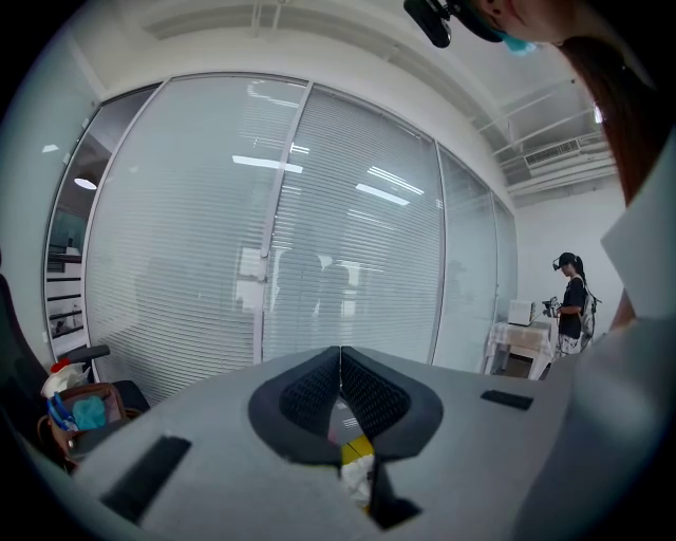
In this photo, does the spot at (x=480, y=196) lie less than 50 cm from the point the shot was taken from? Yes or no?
No
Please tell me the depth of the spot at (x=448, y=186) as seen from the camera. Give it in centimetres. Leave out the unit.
103.9
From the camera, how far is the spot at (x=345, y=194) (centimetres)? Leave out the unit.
74.7
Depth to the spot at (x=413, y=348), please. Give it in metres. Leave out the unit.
0.881
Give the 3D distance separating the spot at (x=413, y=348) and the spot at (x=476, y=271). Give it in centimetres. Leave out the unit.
92.6
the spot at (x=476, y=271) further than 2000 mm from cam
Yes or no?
No
